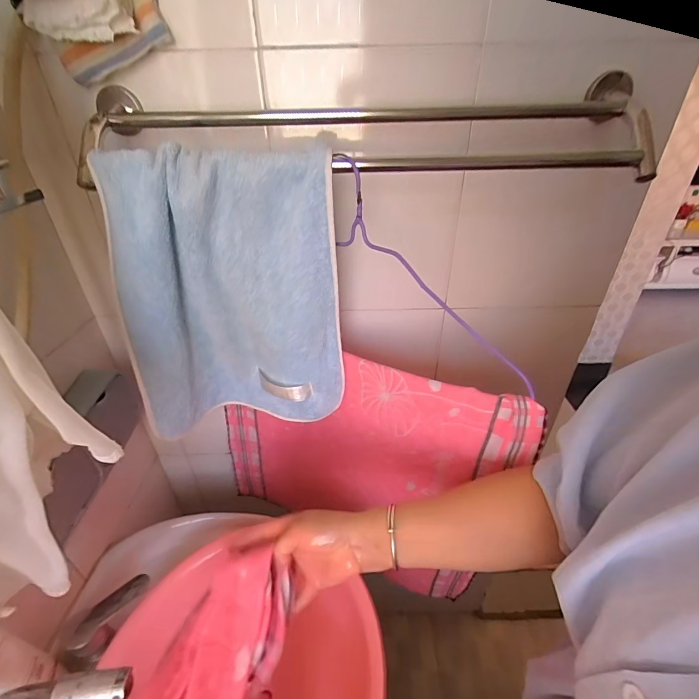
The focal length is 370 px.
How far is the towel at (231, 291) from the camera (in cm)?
45.0
